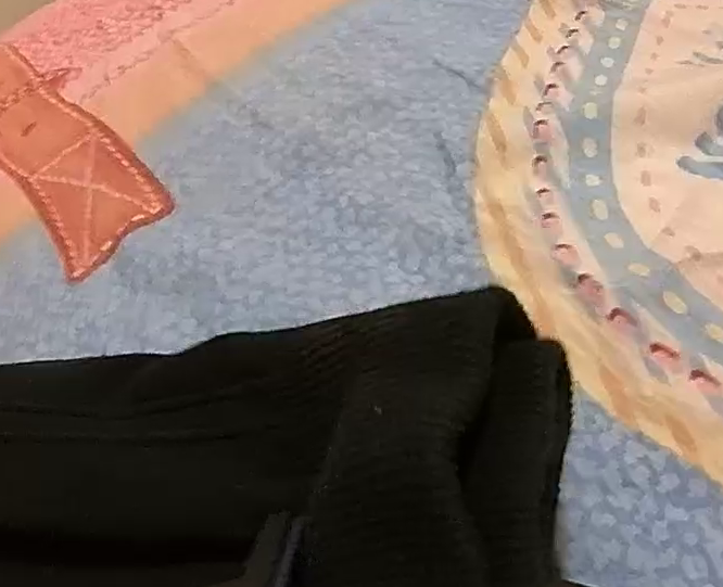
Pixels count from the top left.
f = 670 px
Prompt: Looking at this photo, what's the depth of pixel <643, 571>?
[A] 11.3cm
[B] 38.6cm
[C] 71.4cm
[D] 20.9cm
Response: A

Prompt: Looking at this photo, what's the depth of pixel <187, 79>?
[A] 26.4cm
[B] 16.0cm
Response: A

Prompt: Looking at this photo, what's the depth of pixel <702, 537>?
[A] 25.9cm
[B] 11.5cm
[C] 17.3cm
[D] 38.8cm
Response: B

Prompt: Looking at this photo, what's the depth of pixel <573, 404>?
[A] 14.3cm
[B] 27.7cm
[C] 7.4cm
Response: A

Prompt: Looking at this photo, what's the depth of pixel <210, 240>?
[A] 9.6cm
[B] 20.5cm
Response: B

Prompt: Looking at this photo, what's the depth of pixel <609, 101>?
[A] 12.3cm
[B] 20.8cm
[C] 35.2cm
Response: B

